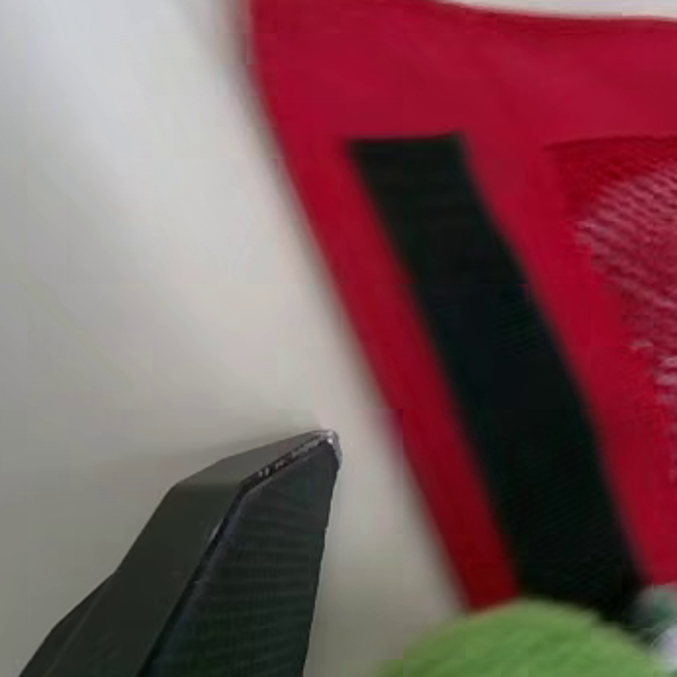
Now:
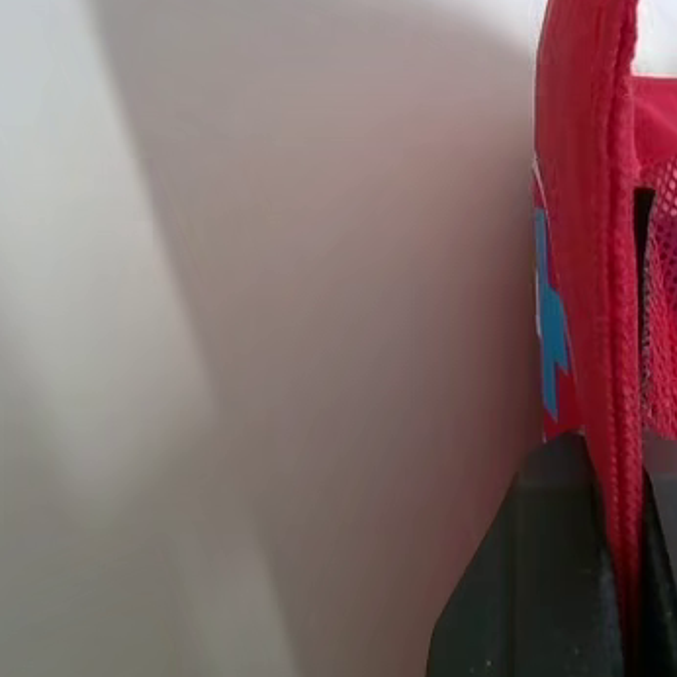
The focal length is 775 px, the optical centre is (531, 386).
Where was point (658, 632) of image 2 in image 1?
on the gripper
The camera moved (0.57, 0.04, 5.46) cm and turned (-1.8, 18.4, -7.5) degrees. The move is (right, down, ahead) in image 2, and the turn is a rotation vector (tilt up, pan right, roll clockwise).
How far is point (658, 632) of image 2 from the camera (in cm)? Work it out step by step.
Match in image 1: it moves with the camera, so can't triangulate
Depth by eye ≈ 6.3 cm
